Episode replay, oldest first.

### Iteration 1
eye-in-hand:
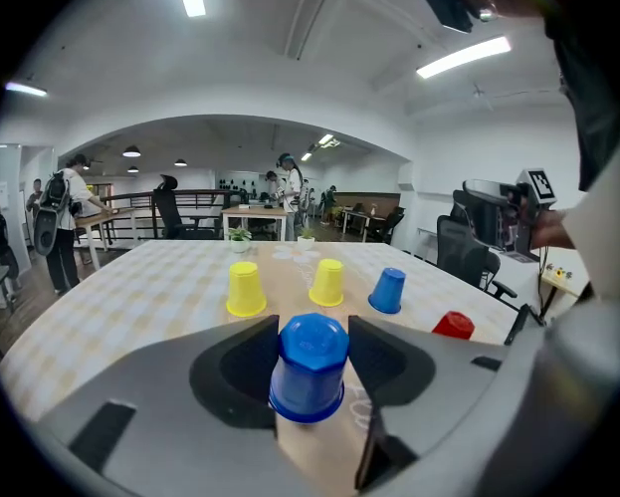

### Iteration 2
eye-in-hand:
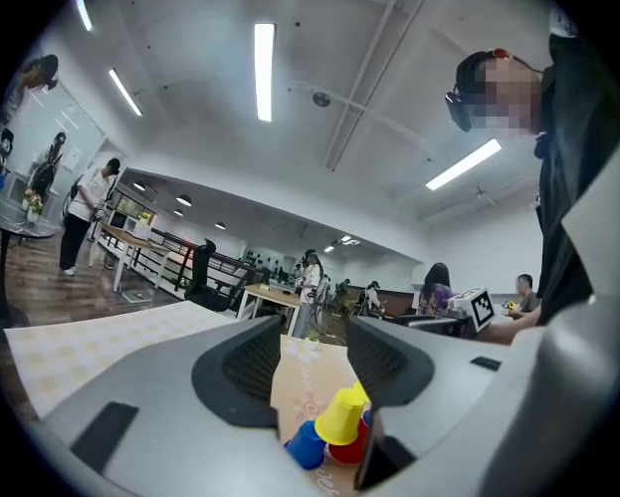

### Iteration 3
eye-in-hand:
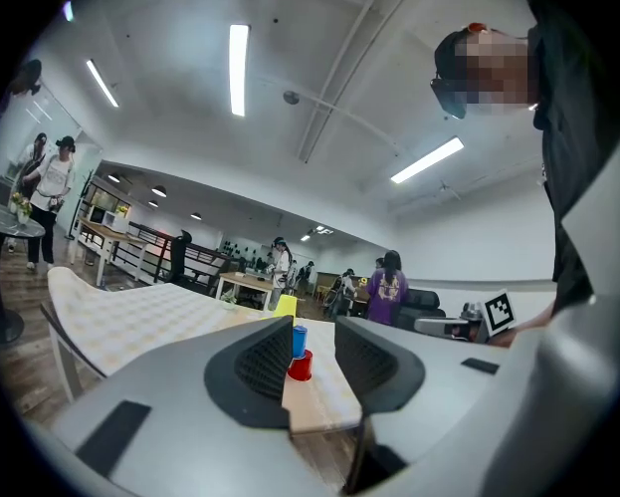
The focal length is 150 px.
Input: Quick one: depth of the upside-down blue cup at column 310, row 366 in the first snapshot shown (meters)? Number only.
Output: 0.073
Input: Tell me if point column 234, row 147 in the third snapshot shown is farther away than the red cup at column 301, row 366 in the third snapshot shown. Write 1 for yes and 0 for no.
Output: 1
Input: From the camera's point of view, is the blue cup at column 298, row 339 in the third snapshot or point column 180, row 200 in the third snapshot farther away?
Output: point column 180, row 200 in the third snapshot
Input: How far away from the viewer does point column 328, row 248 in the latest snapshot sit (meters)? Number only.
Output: 5.614
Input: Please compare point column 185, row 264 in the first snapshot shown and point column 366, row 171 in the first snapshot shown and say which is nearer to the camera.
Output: point column 185, row 264 in the first snapshot shown
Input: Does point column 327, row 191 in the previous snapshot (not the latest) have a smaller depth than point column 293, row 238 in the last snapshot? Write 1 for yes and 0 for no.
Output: 1
